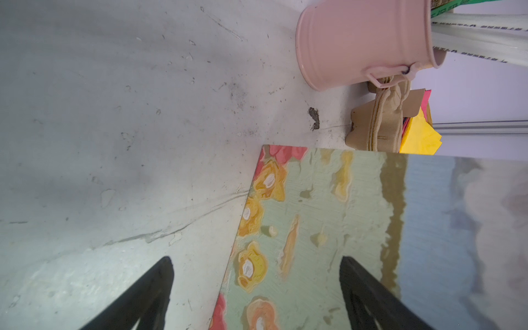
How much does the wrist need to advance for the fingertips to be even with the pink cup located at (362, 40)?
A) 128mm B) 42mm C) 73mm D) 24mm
A
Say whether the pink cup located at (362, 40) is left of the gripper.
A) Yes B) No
B
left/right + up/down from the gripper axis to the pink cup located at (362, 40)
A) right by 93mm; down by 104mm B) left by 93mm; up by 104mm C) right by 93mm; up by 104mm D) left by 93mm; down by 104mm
C
